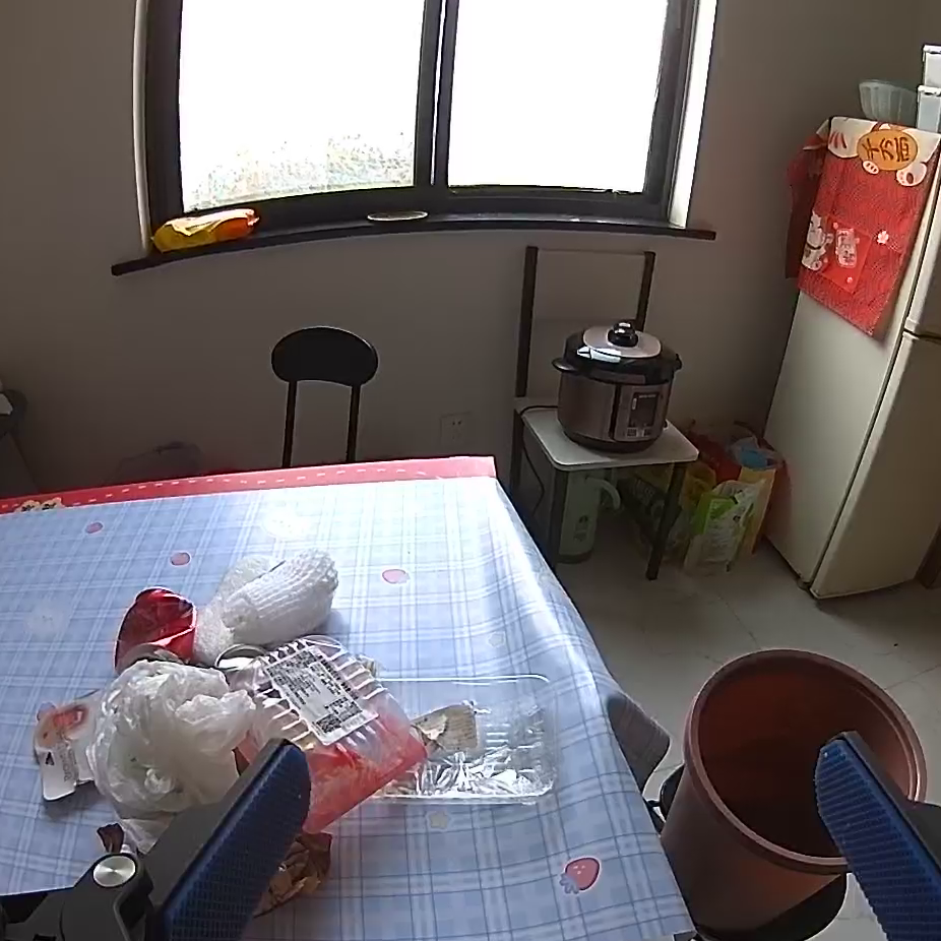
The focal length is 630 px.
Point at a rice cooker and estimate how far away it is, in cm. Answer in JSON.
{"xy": [614, 372], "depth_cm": 135.4}
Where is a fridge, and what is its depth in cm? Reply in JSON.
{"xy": [874, 427], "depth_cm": 143.9}
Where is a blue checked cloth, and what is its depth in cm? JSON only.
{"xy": [411, 868], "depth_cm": 40.9}
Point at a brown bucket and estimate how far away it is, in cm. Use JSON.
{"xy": [750, 850], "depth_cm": 47.7}
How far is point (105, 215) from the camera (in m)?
1.009
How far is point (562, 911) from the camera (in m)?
0.383
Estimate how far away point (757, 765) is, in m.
0.703
